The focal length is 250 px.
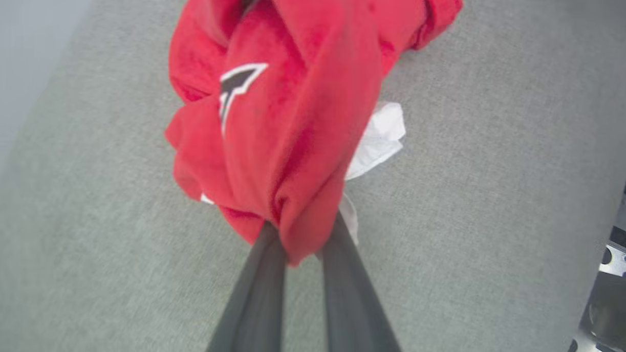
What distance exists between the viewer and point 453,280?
16.5 cm

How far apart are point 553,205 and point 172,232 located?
0.883 ft

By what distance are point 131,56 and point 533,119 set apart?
32.2cm

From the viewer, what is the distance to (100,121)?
0.663ft

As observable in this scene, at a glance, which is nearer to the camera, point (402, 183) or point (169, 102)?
point (402, 183)

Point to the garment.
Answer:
[294,120]

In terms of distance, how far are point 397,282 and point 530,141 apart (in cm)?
13.6

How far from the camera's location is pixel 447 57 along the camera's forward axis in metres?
0.18

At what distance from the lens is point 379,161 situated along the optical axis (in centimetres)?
17.2

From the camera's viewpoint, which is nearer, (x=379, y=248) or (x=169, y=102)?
(x=379, y=248)

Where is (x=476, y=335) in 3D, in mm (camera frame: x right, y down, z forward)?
(107, 105, 163)

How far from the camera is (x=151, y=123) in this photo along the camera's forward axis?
193 mm

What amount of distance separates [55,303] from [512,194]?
0.35 metres

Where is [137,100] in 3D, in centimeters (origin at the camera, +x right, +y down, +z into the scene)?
(-14.2, -6.2, 19.9)

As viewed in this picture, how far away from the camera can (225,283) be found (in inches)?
6.70

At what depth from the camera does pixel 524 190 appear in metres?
0.17

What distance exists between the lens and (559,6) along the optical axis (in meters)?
0.18
